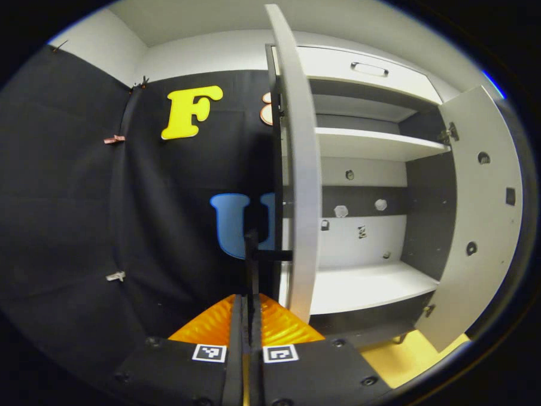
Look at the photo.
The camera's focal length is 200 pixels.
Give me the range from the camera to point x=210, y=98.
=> 74.5 cm
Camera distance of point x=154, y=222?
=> 72.4 cm
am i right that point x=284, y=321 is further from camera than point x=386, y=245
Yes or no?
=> no
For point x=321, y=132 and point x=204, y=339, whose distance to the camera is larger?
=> point x=321, y=132
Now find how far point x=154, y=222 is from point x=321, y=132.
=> 75.9 cm
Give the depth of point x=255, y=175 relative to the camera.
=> 76.9 cm
